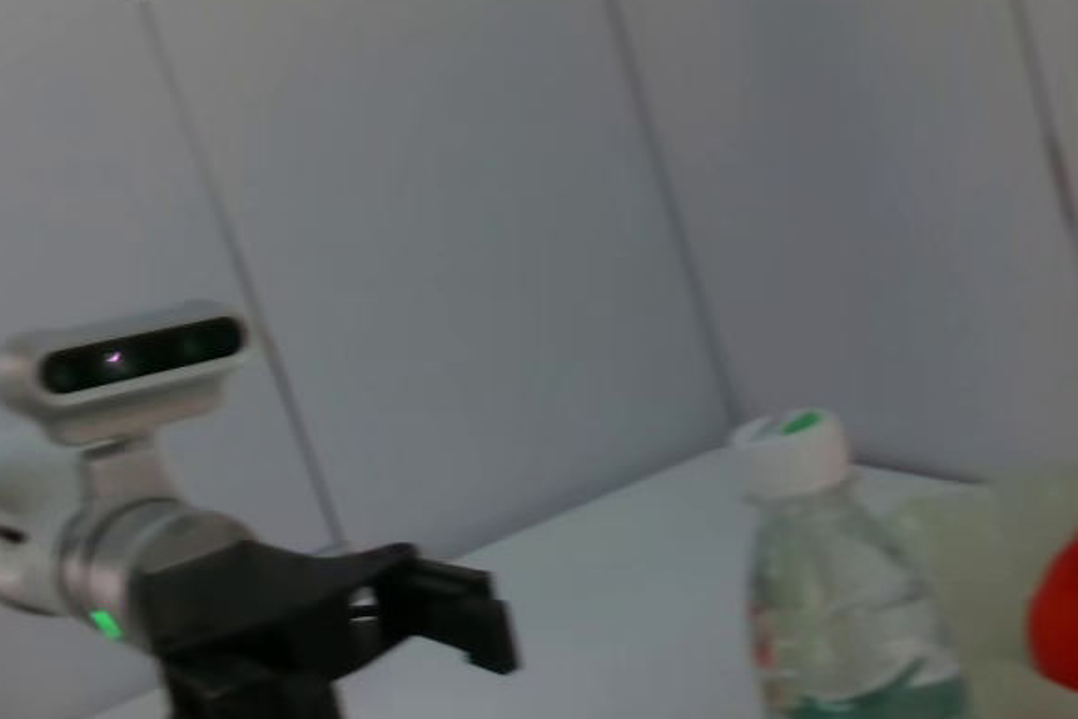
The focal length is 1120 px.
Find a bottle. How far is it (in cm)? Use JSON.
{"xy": [836, 630], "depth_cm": 31.8}
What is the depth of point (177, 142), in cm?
81.4
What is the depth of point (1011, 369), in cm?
66.8
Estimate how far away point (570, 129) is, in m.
0.92
